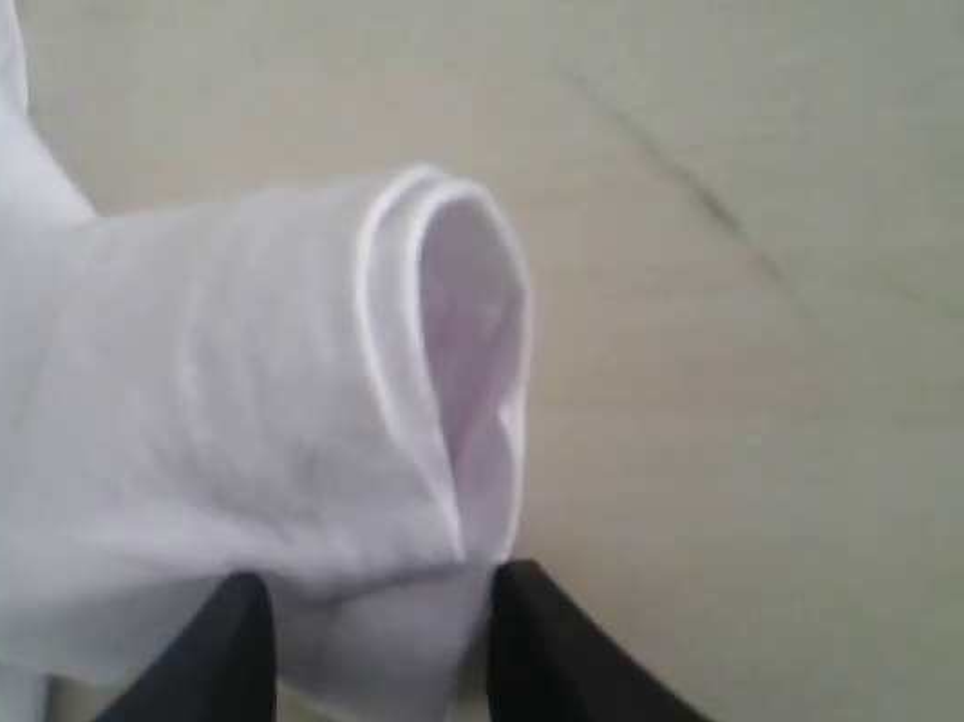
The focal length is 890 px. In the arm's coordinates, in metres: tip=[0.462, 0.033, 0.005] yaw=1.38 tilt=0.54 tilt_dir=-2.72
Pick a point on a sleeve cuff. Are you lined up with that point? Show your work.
Sleeve cuff: pixel (422, 453)
Going straight down, the gripper lands at: (394, 642)
Gap right in the picture ≈ 0.008 m
Gap up in the picture ≈ 0.025 m
Picture right, in the arm's axes = (cos(yaw), sin(yaw)) = (cos(1.38), sin(1.38)) = (0.190, 0.982)
Picture up, in the arm's axes = (-sin(yaw), cos(yaw)) = (-0.982, 0.190)
Move = gap right × picture right + gap up × picture up = 0.008 × (0.190, 0.982) + 0.025 × (-0.982, 0.190) = (-0.023, 0.013) m
New position = tip + move = (0.462, 0.033) + (-0.023, 0.013) = (0.439, 0.046) m
Length of the move = √((-0.023)² + 0.013²) = 0.026 m
Lined up (within 0.02 m)? 0.026 ≥ 0.02, so no
